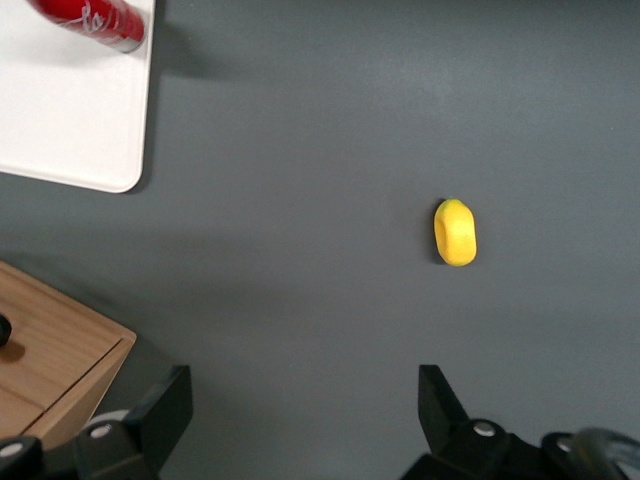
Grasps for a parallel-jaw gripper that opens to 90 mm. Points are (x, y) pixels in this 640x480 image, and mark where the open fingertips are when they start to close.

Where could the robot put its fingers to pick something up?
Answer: [[422, 237], [481, 225]]

